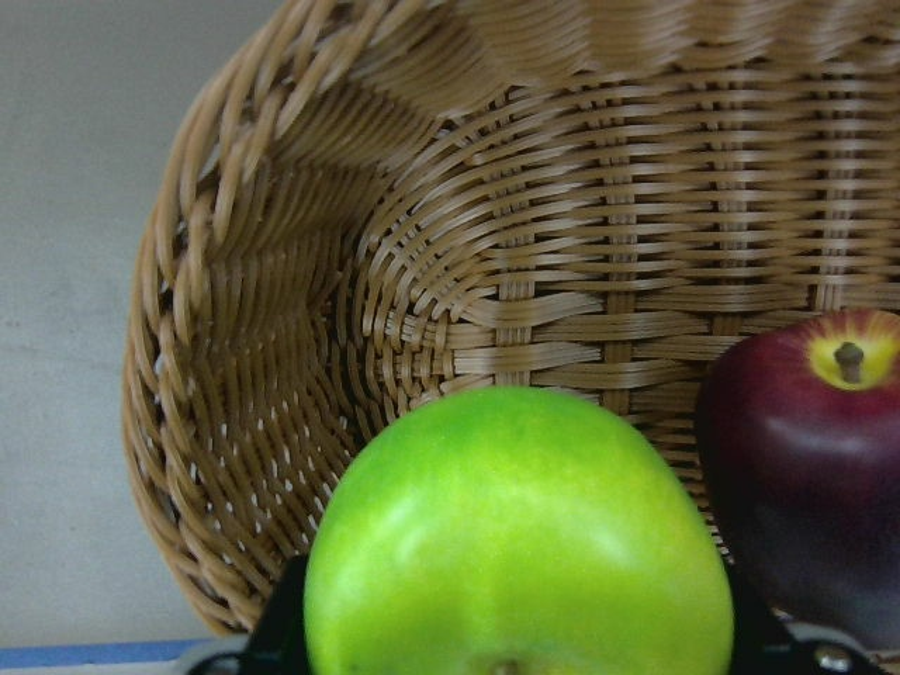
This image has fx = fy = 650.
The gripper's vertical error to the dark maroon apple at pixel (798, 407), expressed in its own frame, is 4.0 cm up.
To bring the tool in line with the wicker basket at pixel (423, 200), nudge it left.
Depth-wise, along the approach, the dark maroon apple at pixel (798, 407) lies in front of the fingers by 0.6 cm.
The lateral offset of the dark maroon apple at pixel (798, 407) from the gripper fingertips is 7.3 cm right.
